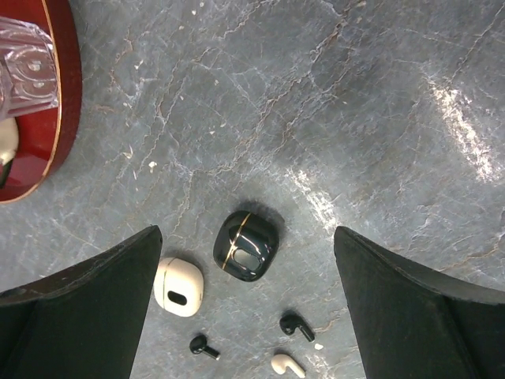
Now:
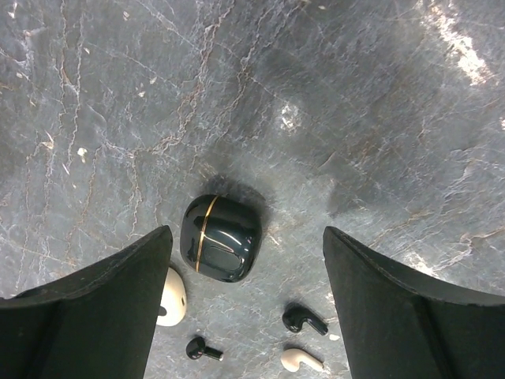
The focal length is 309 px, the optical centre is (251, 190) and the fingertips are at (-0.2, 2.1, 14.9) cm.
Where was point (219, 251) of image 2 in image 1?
[245, 253]
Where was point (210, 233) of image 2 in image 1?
[241, 239]
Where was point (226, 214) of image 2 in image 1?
[256, 227]
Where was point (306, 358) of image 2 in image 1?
[292, 364]
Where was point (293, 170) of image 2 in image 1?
[309, 202]
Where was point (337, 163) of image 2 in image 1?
[341, 202]
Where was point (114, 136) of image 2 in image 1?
[182, 157]
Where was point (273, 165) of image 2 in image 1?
[295, 197]
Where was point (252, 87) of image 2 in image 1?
[291, 141]
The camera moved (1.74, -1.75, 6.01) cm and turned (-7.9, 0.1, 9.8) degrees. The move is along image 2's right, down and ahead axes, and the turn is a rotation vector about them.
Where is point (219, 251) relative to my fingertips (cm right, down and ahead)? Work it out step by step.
Same point in image 1: (245, 253)
Lens distortion: small
With the camera's turn undone = (245, 253) rotated by (7.9, -0.1, -9.8) degrees = (252, 210)
Parallax in y = 210 - 251 = -41 px
Pixels from centre = 210 - 190 = 20 px
Depth = (focal length * move down - pixels from centre * move ahead) / parallax = (309 * (-1.75) - 20 * 6.01) / (-41) = (-540.75 - 120.2) / (-41) = -660.95 / (-41) = 16.1 cm
Right of the camera = (x - centre x) * depth / focal length = (219 - 251) * 16.1 / 309 = -1.7 cm
Down from the camera = (y - centre y) * depth / focal length = (251 - 190) * 16.1 / 309 = 3.2 cm
Offset = (right, down, depth) - fingertips = (-1.7, 3.2, 16.1) - (-0.2, 2.1, 14.9) = (-1.5, 1.1, 1.2) cm
Between the fingers? maybe
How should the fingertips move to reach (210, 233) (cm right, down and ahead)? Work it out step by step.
Same point in image 1: (241, 239)
Lens distortion: small
With the camera's turn undone = (241, 239) rotated by (7.9, -0.1, -9.8) degrees = (245, 197)
Parallax in y = 197 - 233 = -36 px
Pixels from centre = 197 - 190 = 7 px
Depth = (focal length * move down - pixels from centre * move ahead) / parallax = (309 * (-1.75) - 7 * 6.01) / (-36) = (-540.75 - 42.07) / (-36) = -582.82 / (-36) = 16.2 cm
Right of the camera = (x - centre x) * depth / focal length = (210 - 251) * 16.2 / 309 = -2.1 cm
Down from the camera = (y - centre y) * depth / focal length = (233 - 190) * 16.2 / 309 = 2.3 cm
Offset = (right, down, depth) - fingertips = (-2.1, 2.3, 16.2) - (-0.2, 2.1, 14.9) = (-1.9, 0.2, 1.3) cm
Between the fingers? maybe
